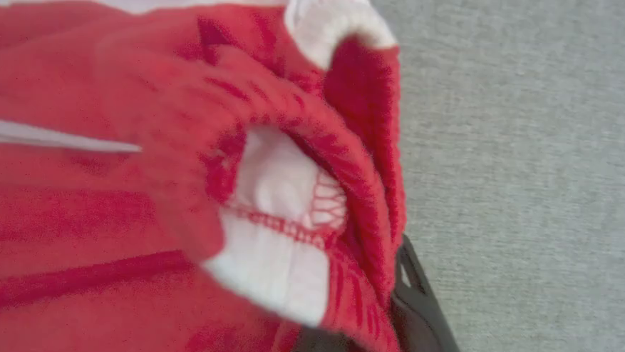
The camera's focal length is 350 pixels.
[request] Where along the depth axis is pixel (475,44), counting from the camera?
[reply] The camera is 0.110 meters from pixel (475,44).
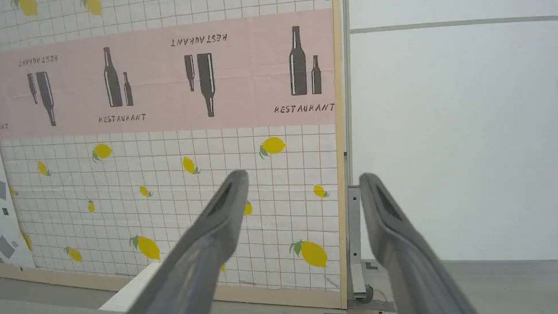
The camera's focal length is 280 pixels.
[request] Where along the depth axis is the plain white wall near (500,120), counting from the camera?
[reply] The camera is 0.720 meters from the plain white wall near (500,120).
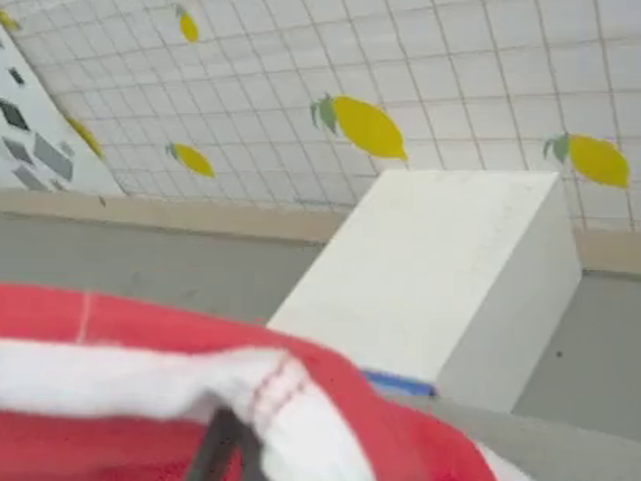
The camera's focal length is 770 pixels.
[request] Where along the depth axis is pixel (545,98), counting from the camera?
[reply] The camera is 0.706 meters from pixel (545,98).
